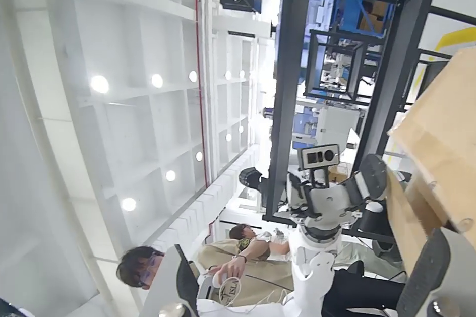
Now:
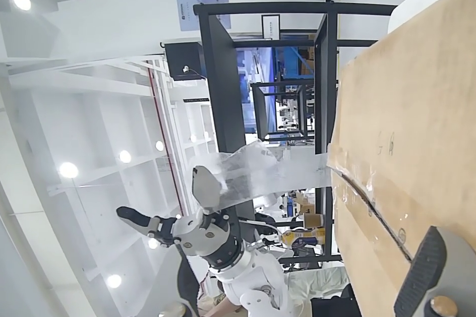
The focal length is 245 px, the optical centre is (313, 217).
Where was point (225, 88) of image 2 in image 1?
[294, 31]
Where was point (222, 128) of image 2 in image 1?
[283, 75]
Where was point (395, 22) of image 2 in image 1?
out of view
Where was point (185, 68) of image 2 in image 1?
out of view
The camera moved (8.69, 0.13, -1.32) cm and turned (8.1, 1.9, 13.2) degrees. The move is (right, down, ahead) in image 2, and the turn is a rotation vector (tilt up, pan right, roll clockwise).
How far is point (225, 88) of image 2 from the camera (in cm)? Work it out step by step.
In image 1: (294, 31)
Lens distortion: too large to triangulate
Depth by eye ~ 75.2 cm
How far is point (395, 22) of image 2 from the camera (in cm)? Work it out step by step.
In image 1: out of view, so can't triangulate
Depth by eye ~ 47.7 cm
